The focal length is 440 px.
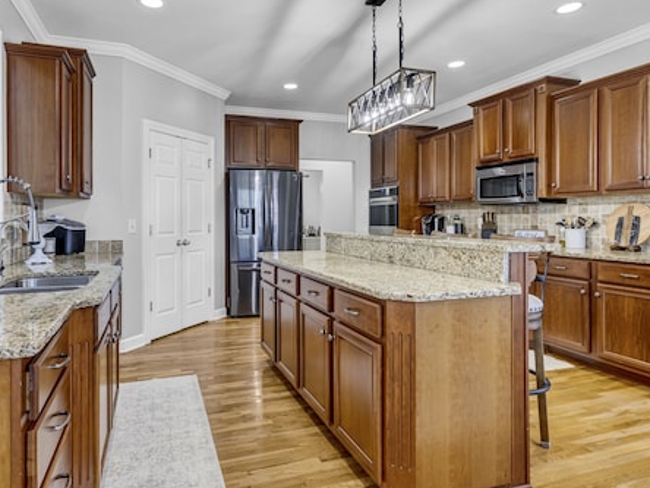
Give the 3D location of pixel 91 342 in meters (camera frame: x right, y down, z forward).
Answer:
(-0.88, 0.37, 1.58)

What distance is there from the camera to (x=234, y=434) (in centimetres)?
242

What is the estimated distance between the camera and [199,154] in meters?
4.70

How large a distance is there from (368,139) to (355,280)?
195 inches

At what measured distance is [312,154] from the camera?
630 cm

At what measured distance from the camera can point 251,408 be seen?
275 cm

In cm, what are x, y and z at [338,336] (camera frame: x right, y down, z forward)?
(6, 44, 215)

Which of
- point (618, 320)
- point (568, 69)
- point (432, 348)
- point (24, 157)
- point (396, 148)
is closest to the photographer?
point (432, 348)

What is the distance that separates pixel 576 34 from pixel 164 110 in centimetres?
366

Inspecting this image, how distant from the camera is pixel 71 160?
113 inches

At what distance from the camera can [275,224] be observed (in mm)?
5249

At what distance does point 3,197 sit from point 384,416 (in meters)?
2.56

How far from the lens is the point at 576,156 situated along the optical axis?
3932 mm

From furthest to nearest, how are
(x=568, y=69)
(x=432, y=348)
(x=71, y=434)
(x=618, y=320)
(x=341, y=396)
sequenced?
(x=568, y=69), (x=618, y=320), (x=341, y=396), (x=432, y=348), (x=71, y=434)

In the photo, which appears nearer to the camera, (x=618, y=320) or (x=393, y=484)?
(x=393, y=484)

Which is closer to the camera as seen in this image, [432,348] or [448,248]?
[432,348]

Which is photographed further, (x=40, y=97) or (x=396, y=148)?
(x=396, y=148)

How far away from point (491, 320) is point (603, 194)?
2.57m

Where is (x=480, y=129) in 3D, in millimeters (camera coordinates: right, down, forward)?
(1618, -1211, 4775)

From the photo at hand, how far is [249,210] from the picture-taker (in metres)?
5.12

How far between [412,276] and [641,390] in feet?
7.32

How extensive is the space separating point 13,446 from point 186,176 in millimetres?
3845

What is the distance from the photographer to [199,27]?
329 centimetres
